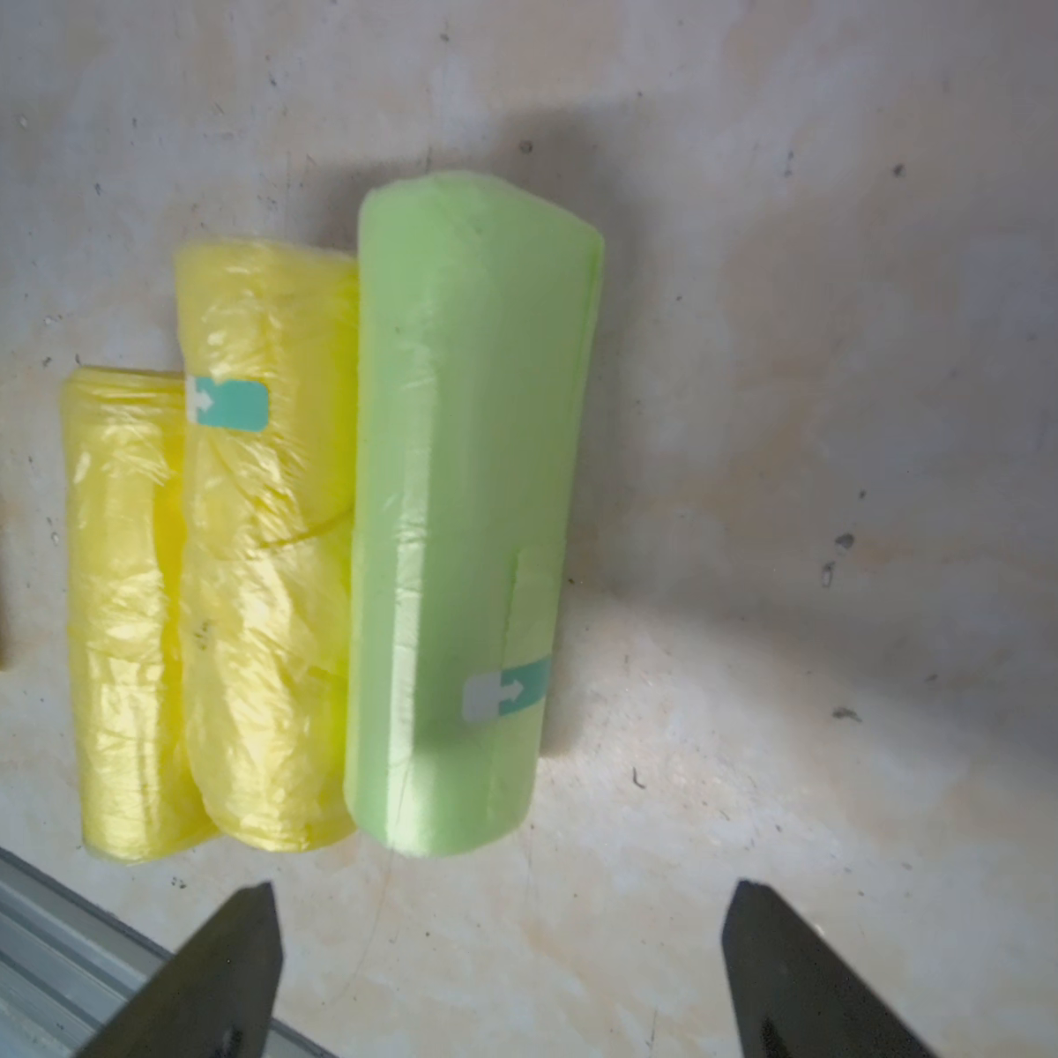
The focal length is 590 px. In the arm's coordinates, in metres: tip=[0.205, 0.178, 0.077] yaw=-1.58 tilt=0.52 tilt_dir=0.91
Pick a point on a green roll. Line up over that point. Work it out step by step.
Green roll: at (459, 515)
Spot straight below the gripper: (618, 730)
Error right in the picture ≈ -0.021 m
Error up in the picture ≈ 0.055 m
Picture right, in the arm's axes = (cos(yaw), sin(yaw)) = (cos(-1.58), sin(-1.58)) = (-0.009, -1.000)
Picture up, in the arm's axes = (-sin(yaw), cos(yaw)) = (1.000, -0.009)
Move = error right × picture right + error up × picture up = -0.021 × (-0.009, -1.000) + 0.055 × (1.000, -0.009) = (0.055, 0.021) m
Target = tip + move = (0.205, 0.178) + (0.055, 0.021) = (0.260, 0.199) m
Length of the move = √(0.055² + 0.021²) = 0.059 m
Already lined up (within 0.02 m)? 0.059 ≥ 0.02, so no
